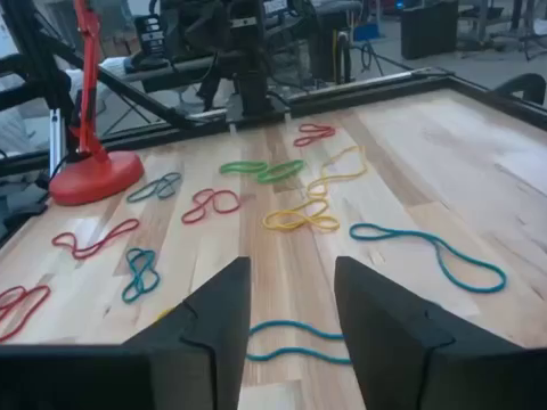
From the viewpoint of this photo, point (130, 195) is 540 mm away.
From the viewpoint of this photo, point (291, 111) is 716 mm away.
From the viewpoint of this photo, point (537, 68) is 3322 mm away.
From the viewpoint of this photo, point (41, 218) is 523 mm away.
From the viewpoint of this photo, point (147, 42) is 563 mm away.
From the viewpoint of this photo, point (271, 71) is 684 mm away.
